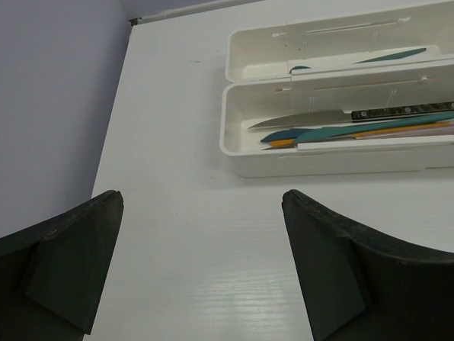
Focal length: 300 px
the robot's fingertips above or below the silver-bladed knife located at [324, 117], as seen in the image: below
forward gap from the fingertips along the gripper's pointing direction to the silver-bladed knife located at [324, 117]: 18.7 centimetres
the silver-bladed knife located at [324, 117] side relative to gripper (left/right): right
